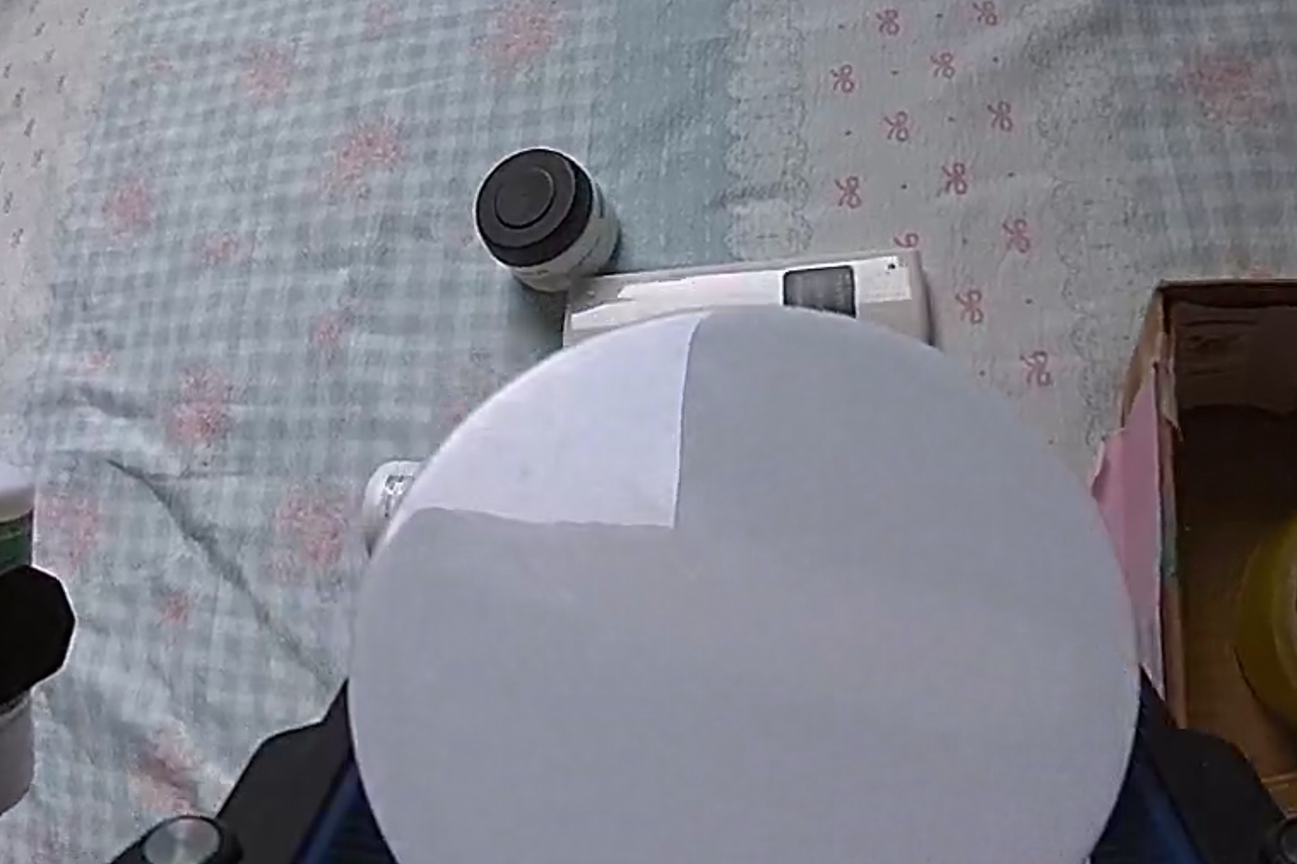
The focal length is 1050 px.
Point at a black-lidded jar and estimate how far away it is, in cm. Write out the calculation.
Location: (546, 219)
Endpoints: (501, 163), (586, 276)
Span in the image = √((586 - 501)² + (276 - 163)²) = 141 px
Real span ≈ 6.4 cm
Distance = focal length × real span / span in the image = 1050 × 6.4 / 141 = 47.7 cm
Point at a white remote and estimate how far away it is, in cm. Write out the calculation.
Location: (878, 288)
Endpoints: (568, 299), (926, 295)
Span in the image = √((926 - 568)² + (299 - 295)²) = 358 px
Real span ≈ 15.5 cm
Distance = focal length × real span / span in the image = 1050 × 15.5 / 358 = 45.5 cm
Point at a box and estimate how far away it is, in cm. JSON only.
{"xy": [1258, 396], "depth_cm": 37.3}
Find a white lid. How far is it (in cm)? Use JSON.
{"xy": [745, 674], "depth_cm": 8.1}
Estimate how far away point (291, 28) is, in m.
0.57
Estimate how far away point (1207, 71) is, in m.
0.45
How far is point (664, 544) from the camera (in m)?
0.09
